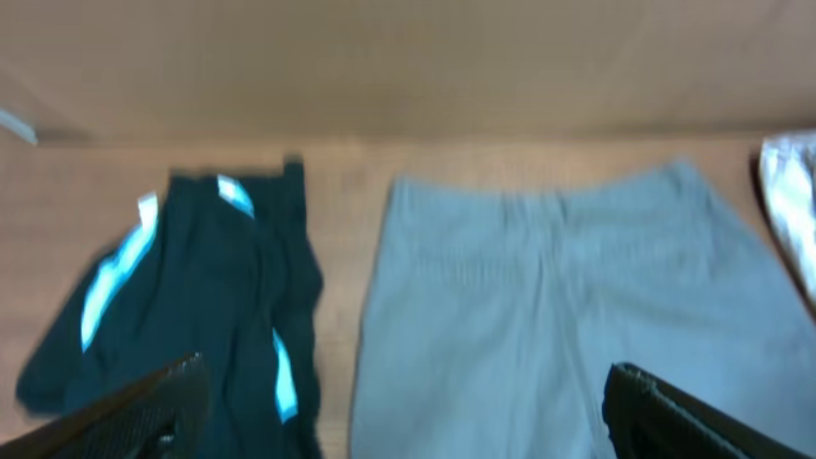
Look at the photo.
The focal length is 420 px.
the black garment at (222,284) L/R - Left.
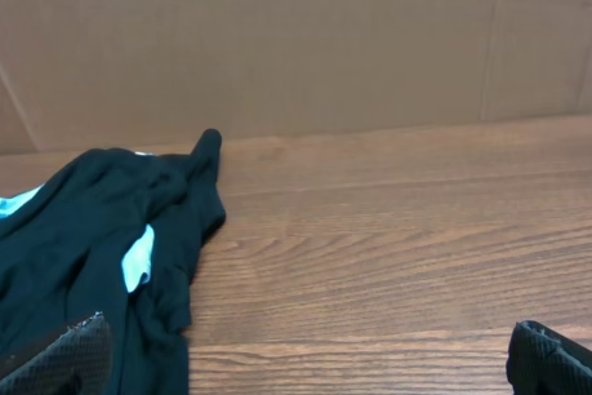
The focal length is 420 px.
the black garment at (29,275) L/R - Left.
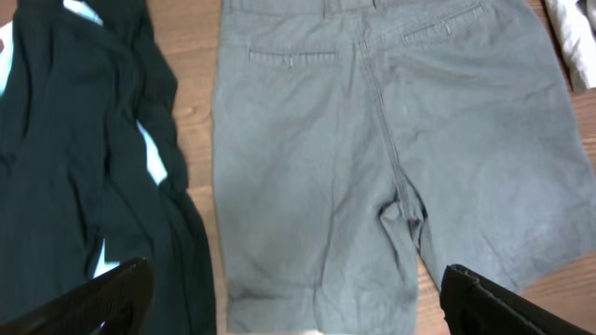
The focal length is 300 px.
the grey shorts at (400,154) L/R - Right.
